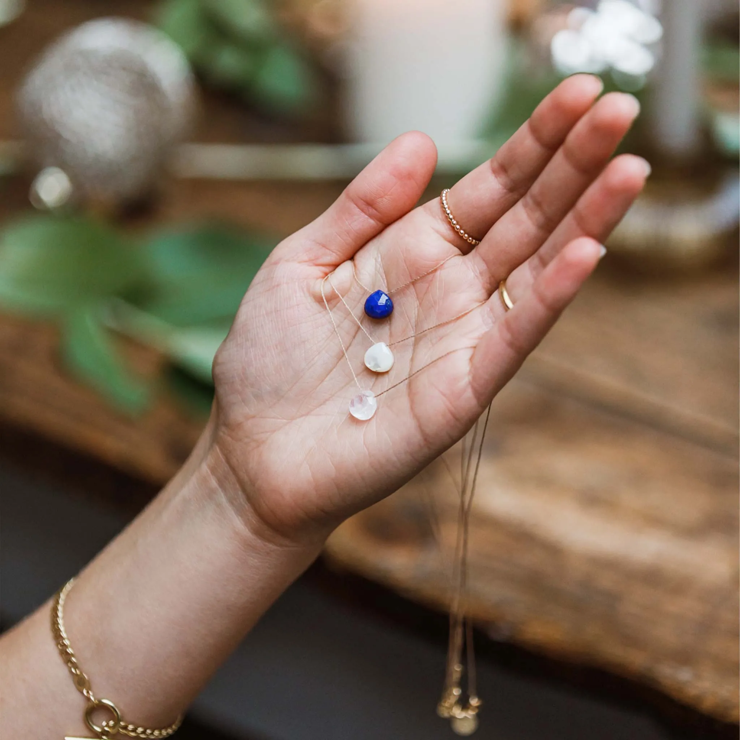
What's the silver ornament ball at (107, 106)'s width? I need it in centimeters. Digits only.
8.0
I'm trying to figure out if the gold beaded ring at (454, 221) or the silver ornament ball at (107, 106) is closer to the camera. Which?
gold beaded ring
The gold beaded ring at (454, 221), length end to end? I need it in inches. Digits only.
0.7
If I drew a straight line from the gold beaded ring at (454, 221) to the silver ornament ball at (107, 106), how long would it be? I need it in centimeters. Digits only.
23.9
